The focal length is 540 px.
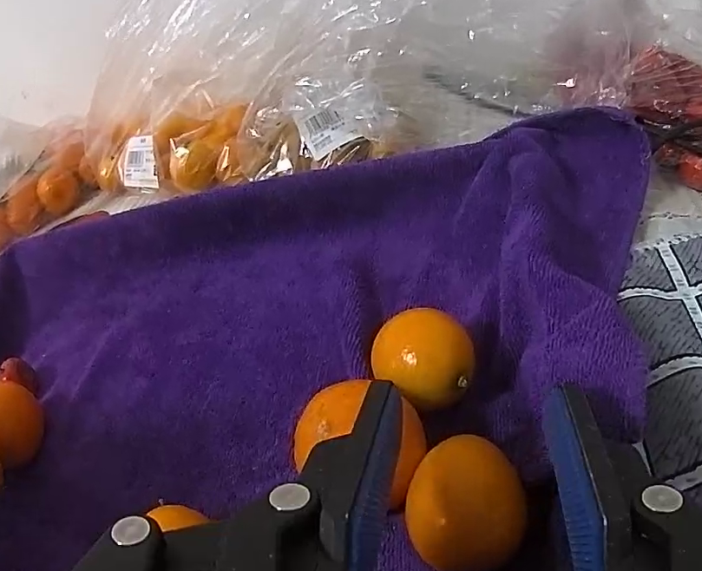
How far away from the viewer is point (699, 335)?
16.0 cm

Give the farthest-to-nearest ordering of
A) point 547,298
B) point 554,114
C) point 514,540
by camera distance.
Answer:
1. point 554,114
2. point 547,298
3. point 514,540

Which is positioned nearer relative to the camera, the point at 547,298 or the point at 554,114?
the point at 547,298

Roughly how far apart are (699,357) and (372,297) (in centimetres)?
13.0

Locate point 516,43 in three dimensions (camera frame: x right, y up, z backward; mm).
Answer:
(74, 115, -225)

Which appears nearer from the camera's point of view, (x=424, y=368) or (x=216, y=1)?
(x=424, y=368)

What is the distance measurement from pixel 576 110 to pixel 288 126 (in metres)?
0.163

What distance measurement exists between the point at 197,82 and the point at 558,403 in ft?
1.086

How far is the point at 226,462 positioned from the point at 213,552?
0.112 metres

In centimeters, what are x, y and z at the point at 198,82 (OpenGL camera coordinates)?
(-11.2, 13.7, -34.6)

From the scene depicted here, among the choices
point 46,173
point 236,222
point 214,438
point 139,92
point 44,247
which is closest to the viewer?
point 214,438

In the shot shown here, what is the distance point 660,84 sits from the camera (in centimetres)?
23.4

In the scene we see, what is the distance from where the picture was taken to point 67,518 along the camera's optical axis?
0.606 ft

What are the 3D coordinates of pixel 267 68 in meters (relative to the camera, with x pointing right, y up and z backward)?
(-0.060, 0.140, -0.331)

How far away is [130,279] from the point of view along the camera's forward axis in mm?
289

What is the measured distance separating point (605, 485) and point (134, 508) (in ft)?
0.561

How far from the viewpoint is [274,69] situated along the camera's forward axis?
324 millimetres

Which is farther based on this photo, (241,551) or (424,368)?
(424,368)

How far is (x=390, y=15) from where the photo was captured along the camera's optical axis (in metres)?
0.243

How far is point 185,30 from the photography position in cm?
33.3

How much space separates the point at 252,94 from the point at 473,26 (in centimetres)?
17.4

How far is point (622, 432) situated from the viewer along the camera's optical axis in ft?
0.357

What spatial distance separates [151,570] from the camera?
6.8 cm
